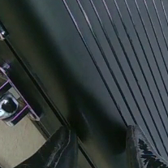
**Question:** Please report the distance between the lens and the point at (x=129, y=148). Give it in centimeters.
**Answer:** Approximately 11.5 cm

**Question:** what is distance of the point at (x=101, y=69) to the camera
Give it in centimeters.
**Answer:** Approximately 13.0 cm

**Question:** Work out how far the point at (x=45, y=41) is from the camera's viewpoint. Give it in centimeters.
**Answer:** Approximately 11.3 cm

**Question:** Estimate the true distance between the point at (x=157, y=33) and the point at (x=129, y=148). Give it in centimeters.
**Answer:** Approximately 5.8 cm

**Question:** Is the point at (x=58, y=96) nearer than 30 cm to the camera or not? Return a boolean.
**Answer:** True

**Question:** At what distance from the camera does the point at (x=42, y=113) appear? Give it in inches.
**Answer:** Approximately 5.8 in

